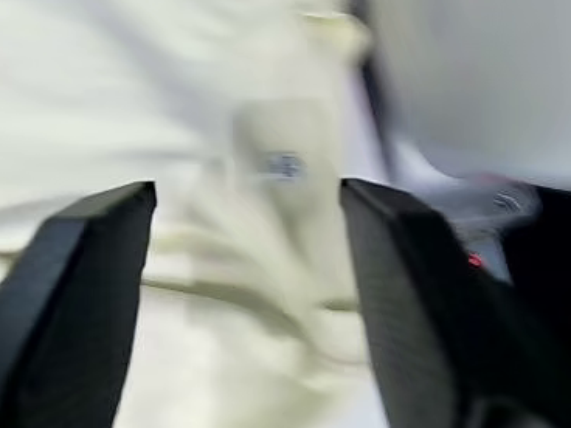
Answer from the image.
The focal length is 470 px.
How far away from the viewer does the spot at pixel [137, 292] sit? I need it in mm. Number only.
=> 92
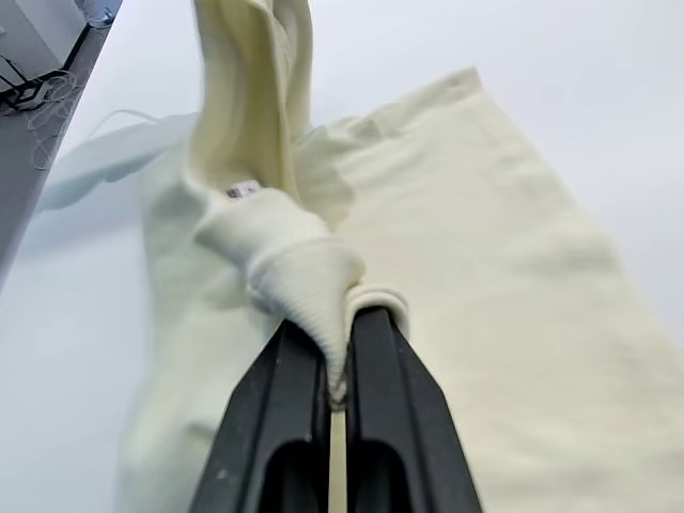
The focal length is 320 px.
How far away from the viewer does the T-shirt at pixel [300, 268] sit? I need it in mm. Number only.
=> 75
